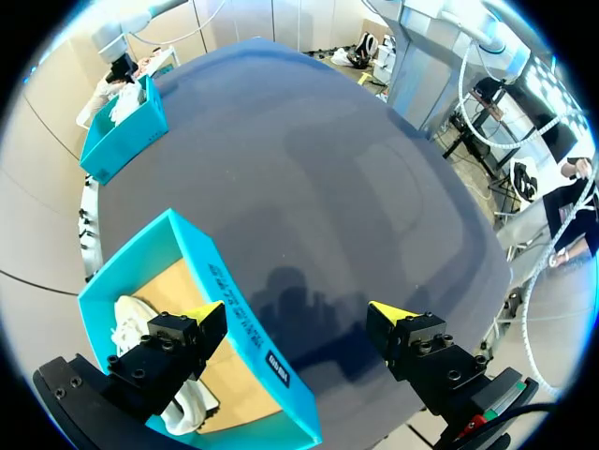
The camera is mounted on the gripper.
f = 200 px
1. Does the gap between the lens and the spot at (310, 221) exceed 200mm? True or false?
true
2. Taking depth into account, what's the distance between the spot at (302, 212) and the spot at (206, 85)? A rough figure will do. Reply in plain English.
The 3D distance between the spot at (302, 212) and the spot at (206, 85) comes to 647mm.
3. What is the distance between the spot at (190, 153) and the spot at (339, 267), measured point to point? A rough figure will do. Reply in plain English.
The spot at (190, 153) and the spot at (339, 267) are 450mm apart.
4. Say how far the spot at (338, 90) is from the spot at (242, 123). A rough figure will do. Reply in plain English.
A string stretched from the spot at (338, 90) to the spot at (242, 123) would measure 333mm.
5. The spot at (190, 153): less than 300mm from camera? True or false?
false
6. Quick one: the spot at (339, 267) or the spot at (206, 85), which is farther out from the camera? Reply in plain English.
Of the spot at (206, 85) and the spot at (339, 267), the camera is farther from the spot at (206, 85).
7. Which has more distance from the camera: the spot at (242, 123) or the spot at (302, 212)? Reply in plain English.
Out of the spot at (302, 212) and the spot at (242, 123), the one further from the camera is the spot at (242, 123).
